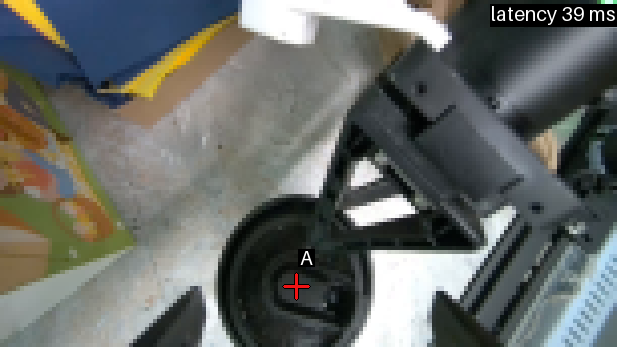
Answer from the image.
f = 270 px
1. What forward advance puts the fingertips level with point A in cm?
around 3.3cm
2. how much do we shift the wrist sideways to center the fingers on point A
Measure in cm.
left by 0.9cm
